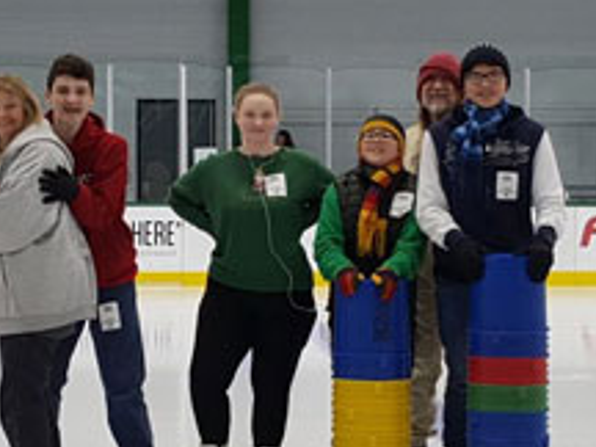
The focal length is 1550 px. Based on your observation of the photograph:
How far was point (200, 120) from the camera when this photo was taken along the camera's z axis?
17.6 meters

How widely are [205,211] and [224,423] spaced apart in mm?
740

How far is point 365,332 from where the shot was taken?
16.6 ft

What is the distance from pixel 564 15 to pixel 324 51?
338 cm

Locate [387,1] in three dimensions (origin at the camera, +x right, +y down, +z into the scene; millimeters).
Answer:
(1238, -3068, 21474)

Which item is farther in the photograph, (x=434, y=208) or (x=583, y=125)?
(x=583, y=125)

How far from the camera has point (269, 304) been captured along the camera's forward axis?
5.26m

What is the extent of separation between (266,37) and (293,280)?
53.8 feet

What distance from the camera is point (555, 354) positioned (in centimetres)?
1035

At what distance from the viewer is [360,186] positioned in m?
5.24

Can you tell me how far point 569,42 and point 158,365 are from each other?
13238 mm

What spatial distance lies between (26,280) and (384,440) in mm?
1259

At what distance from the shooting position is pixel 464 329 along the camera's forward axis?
17.1ft

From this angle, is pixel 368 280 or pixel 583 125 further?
pixel 583 125

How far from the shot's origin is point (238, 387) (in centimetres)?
877

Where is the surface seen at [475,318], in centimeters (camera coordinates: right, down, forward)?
(57, 31, 498)

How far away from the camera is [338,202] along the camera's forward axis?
522 centimetres

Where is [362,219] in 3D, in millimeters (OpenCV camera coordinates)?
(215, -14, 5148)

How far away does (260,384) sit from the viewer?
534cm

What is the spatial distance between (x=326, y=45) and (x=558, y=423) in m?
14.5
